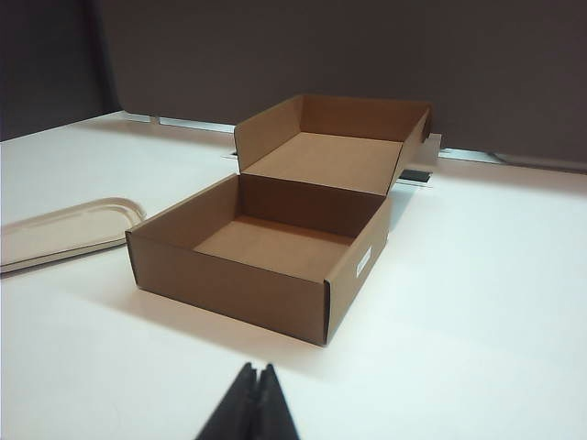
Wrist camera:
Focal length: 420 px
Question: How far in front of the end effector tip, along its axis, is the box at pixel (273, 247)?
Answer: 32cm

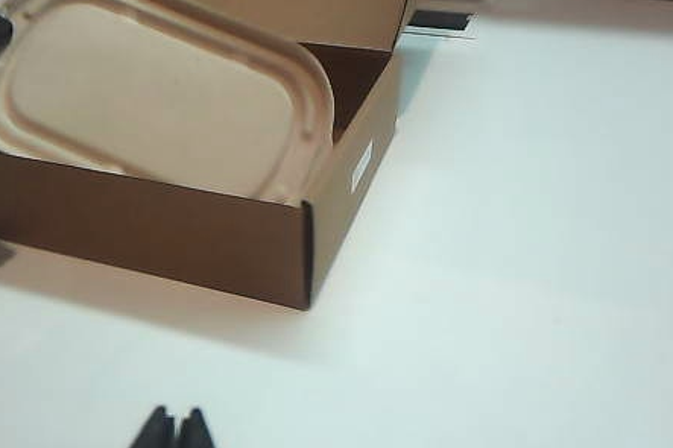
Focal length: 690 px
Question: How far in front of the end effector tip, along its axis, is the lid at pixel (119, 78)?
Answer: 29cm

